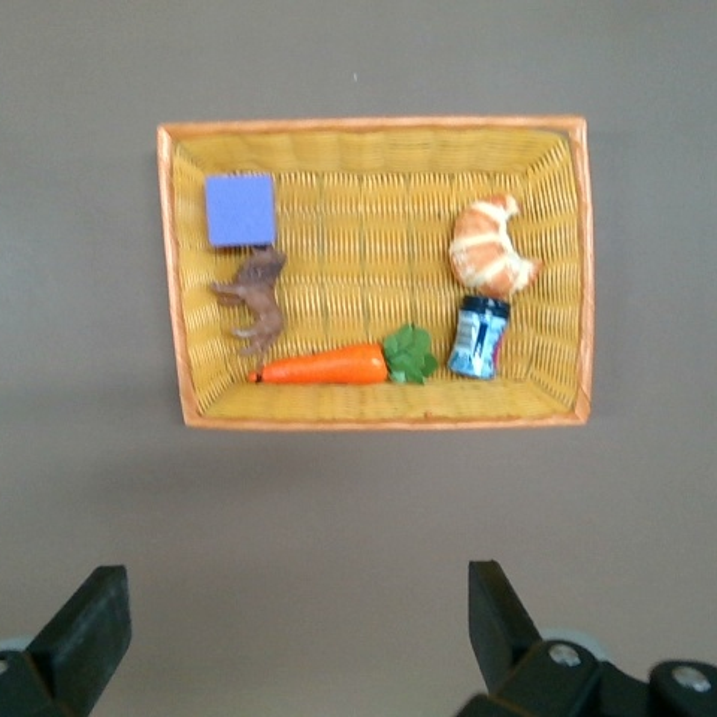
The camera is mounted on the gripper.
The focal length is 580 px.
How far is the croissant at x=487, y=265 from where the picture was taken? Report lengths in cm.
55.0 cm
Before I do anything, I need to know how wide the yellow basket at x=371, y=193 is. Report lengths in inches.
15.5 in
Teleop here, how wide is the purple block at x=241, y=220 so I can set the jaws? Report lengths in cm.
6.1 cm
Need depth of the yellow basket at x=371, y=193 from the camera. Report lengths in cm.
58.6 cm
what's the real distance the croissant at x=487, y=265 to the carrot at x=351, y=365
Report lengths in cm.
16.3 cm
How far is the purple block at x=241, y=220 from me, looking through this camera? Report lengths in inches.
20.6 in
